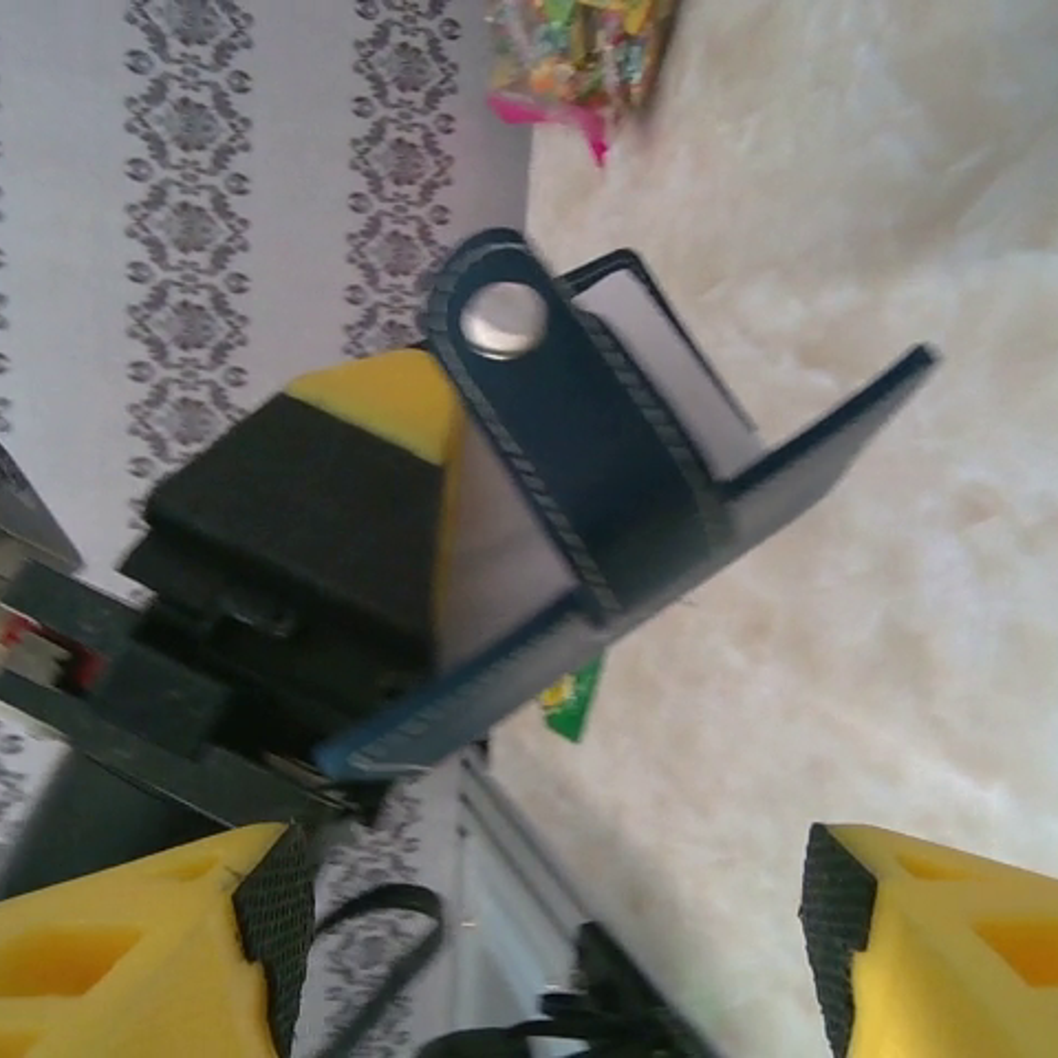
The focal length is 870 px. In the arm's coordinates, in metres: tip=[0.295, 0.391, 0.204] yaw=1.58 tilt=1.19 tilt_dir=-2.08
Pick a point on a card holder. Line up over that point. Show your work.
Card holder: at (620, 479)
Going straight down, the gripper lands: right of the image
Error right in the image ≈ 0.000 m
Error up in the image ≈ 0.042 m
Image right, in the arm's axes = (cos(yaw), sin(yaw)) = (cos(1.58), sin(1.58)) = (-0.009, 1.000)
Image up, in the arm's axes = (-sin(yaw), cos(yaw)) = (-1.000, -0.009)
Move = error right × image right + error up × image up = 0.000 × (-0.009, 1.000) + 0.042 × (-1.000, -0.009) = (-0.042, 0.000) m
New position = tip + move = (0.295, 0.391) + (-0.042, 0.000) = (0.253, 0.391) m
Distance to move = √((-0.042)² + 0.000²) = 0.042 m
Lined up before the move (within 0.02 m)? 0.042 ≥ 0.02, so no
